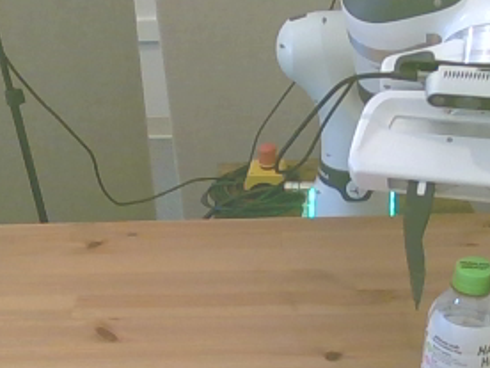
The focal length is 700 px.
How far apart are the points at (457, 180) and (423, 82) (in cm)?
8.5
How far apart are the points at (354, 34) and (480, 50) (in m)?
0.119
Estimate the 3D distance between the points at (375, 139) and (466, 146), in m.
0.071
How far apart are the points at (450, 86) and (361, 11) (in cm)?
10.2
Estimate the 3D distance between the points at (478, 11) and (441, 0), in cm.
3.1
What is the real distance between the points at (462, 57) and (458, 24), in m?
0.039
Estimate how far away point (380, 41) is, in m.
0.600
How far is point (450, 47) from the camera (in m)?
0.554
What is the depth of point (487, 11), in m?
0.554
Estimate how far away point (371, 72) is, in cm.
64.6
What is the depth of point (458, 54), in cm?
54.7
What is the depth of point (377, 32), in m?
0.592
